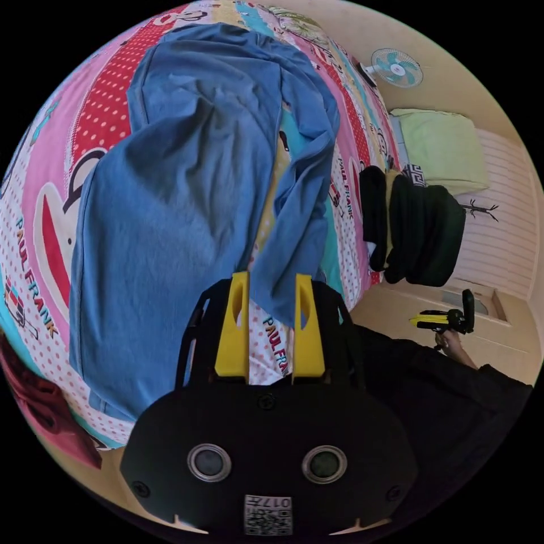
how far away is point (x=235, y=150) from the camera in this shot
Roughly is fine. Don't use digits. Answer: One hundred seventy-five millimetres.
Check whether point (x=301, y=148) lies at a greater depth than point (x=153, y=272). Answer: Yes.
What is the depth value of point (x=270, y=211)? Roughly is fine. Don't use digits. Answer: Two hundred thirty millimetres.
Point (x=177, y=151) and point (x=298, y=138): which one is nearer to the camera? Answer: Point (x=177, y=151).
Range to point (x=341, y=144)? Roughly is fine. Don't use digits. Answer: Three hundred thirty millimetres.
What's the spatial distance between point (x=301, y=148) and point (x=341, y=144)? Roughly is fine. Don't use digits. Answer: Two hundred one millimetres.
